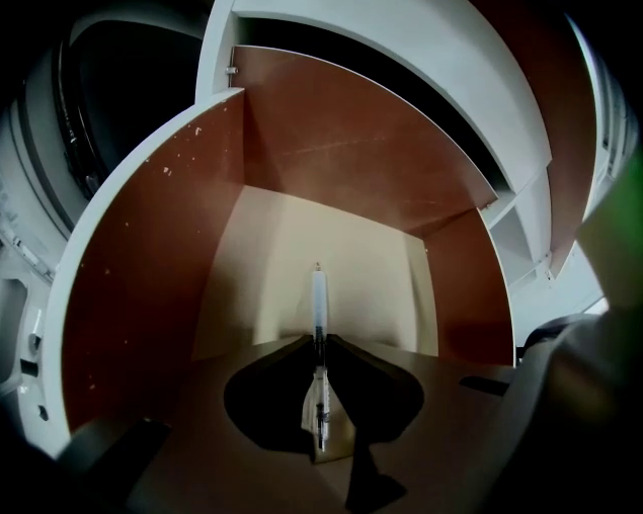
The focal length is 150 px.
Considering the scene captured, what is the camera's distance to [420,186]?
13.7 cm

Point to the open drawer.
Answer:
(149, 262)

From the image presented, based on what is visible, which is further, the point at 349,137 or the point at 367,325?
the point at 367,325

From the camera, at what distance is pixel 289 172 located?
139 mm

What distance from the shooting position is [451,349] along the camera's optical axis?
0.143 metres

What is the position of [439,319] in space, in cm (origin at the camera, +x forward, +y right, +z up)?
(17.2, 16.3, -8.6)

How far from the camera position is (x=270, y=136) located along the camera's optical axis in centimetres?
10.4

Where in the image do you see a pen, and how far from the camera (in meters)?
(319, 292), 0.136 meters

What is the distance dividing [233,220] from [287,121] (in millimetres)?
99

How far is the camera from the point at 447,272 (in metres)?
0.177

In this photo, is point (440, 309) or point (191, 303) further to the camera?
point (440, 309)

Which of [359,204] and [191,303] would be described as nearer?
[191,303]

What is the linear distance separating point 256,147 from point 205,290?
0.131m

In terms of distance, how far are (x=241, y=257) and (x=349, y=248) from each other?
0.363 feet

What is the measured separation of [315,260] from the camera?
0.149m

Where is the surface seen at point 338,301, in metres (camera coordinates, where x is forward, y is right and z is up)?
(0.142, 0.016, -0.042)

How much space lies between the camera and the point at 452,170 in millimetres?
111

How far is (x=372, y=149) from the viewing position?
111 millimetres

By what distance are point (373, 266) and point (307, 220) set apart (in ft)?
0.297
